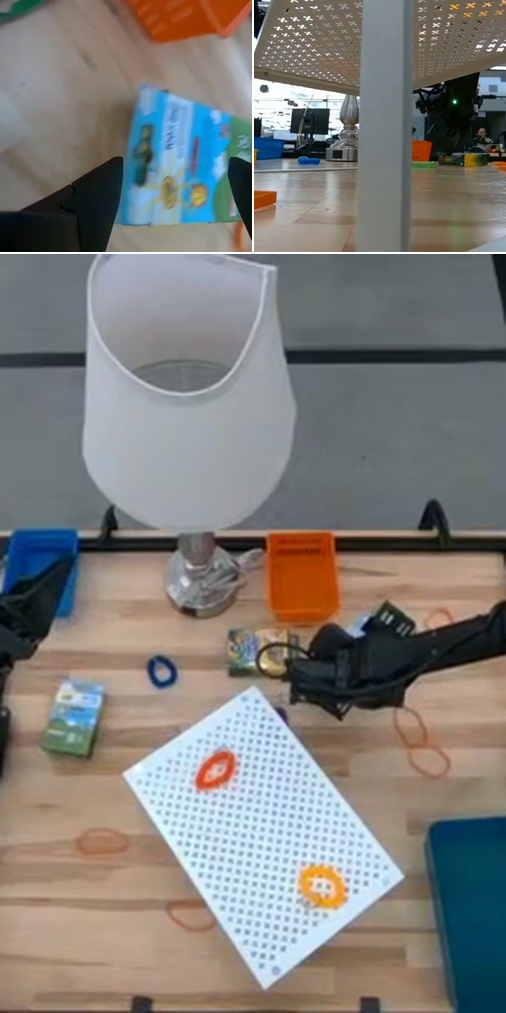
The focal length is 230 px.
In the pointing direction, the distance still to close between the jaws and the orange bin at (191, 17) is 35mm.
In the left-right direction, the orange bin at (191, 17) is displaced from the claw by 9mm right.
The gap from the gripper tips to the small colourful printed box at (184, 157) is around 25mm.
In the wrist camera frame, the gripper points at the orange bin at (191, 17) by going up.
